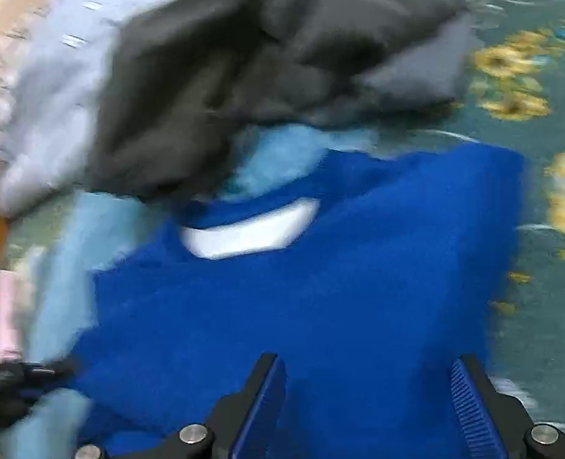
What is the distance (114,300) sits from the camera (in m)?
0.31

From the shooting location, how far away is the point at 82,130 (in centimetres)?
65.1

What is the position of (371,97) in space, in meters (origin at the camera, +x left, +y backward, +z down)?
(-0.054, -0.228, -0.085)

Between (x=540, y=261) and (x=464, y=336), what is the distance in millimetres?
58

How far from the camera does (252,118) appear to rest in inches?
13.46

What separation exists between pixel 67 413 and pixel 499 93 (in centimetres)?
49.8

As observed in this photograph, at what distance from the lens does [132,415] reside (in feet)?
0.74

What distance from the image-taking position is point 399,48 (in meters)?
0.23

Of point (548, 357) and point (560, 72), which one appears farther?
point (560, 72)

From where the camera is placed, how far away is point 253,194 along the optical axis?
1.013 feet

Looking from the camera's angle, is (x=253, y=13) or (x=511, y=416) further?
(x=253, y=13)

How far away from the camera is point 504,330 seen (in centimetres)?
14.7

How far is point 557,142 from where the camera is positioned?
0.18 metres

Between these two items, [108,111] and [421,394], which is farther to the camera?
[108,111]

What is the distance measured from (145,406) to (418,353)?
18.1cm

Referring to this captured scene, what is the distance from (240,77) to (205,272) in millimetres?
194

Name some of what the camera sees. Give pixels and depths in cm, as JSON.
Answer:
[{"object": "blue sweater", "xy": [334, 296], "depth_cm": 18.0}]

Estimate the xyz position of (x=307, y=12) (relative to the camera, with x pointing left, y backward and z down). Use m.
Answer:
(-0.011, -0.274, -0.178)
